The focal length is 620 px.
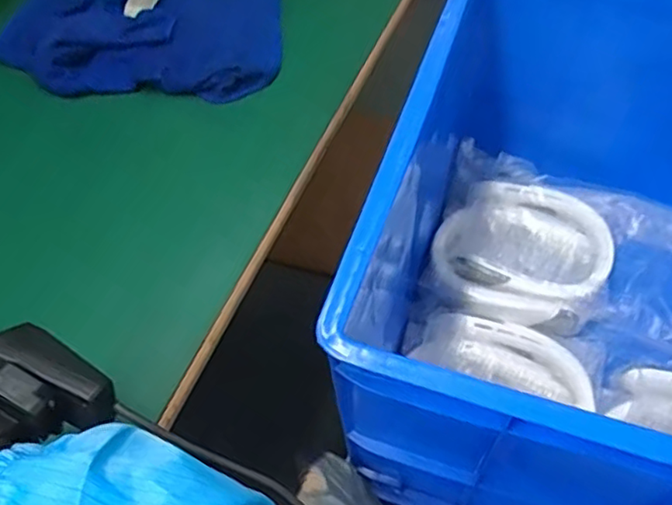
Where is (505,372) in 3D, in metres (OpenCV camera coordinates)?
(0.213, 0.151, 0.783)

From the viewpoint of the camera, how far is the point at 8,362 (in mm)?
311

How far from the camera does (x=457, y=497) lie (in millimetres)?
721

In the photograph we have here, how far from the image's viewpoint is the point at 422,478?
0.738 m

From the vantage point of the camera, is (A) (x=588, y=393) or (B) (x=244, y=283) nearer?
(B) (x=244, y=283)

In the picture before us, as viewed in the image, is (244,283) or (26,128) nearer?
(244,283)

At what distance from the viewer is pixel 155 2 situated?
619 millimetres

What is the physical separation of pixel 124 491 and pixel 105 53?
0.449 meters

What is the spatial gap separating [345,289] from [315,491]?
0.281 meters

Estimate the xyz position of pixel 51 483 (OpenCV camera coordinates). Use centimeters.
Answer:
(-11.8, 9.6, 25.9)

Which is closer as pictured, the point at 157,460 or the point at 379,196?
the point at 157,460

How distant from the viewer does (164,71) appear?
1.809ft

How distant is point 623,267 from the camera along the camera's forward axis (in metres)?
0.885

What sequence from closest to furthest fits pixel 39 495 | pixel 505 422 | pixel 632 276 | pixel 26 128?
pixel 39 495, pixel 505 422, pixel 26 128, pixel 632 276

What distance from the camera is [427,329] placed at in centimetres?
82.2

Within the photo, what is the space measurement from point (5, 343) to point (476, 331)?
60.5 cm

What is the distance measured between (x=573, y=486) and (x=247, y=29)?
0.512 meters

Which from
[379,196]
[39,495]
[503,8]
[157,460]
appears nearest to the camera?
[39,495]

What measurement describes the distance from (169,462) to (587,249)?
74.9 cm

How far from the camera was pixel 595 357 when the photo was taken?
0.810 m

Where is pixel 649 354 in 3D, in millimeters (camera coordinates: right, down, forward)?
(424, 138, 842)

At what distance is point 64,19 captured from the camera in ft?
1.985

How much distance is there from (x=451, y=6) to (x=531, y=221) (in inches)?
14.84
